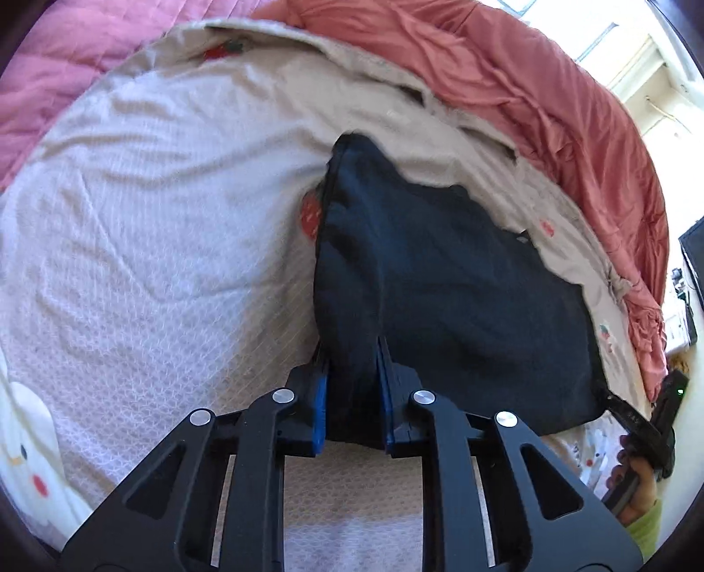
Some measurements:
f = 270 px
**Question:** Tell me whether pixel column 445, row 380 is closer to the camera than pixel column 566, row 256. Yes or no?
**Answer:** Yes.

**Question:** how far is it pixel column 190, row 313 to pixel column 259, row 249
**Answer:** 5.8 centimetres.

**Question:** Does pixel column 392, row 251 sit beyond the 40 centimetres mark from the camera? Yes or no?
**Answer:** No.

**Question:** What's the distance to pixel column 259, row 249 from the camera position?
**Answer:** 15.8 centimetres.

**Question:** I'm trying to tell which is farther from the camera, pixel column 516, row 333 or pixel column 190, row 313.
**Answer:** Pixel column 516, row 333.

